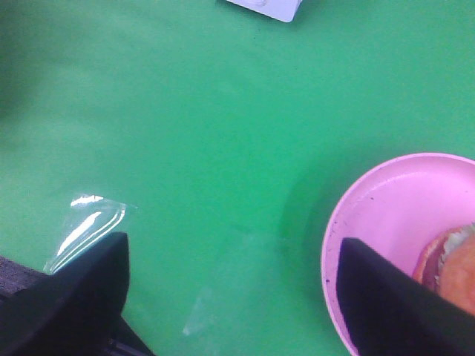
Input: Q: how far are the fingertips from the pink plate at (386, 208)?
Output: 10.7 inches.
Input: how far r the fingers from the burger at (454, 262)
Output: 8.7 inches.
